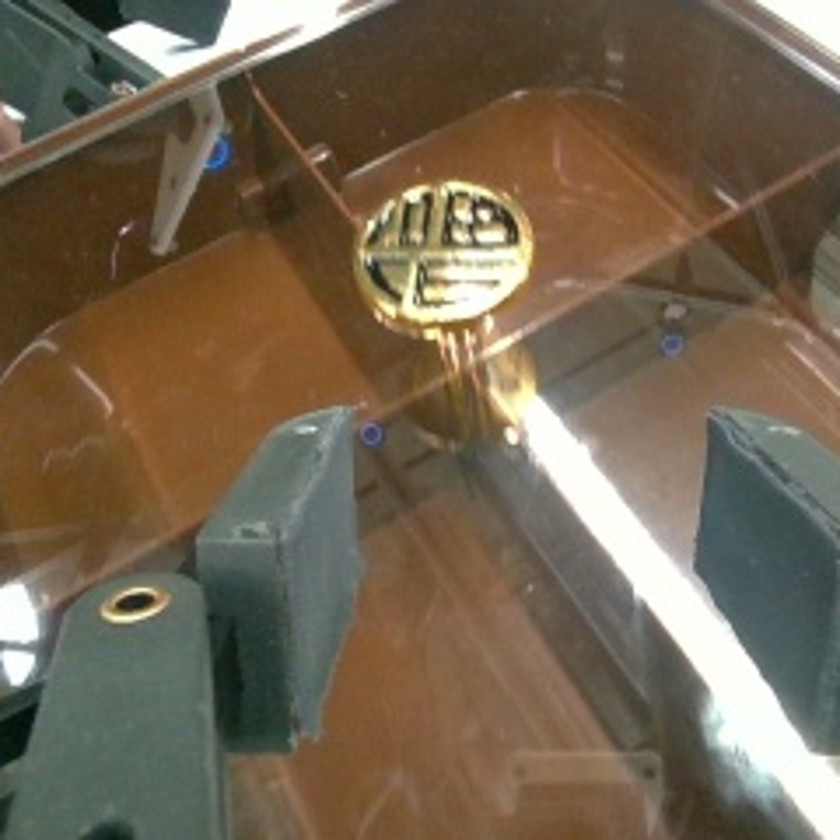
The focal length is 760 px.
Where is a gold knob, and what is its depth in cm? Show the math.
Position in the image: (446, 257)
Edge pixels: (364, 293), (524, 213)
Span in the image = √((524 - 364)² + (293 - 213)²) = 179 px
Actual span ≈ 3.2 cm
Distance = focal length × actual span / span in the image = 760 × 3.2 / 179 = 13.6 cm
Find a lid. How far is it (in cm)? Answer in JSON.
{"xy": [166, 351], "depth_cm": 24.0}
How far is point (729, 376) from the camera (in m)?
0.214
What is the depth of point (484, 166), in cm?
26.4
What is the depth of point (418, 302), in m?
0.130
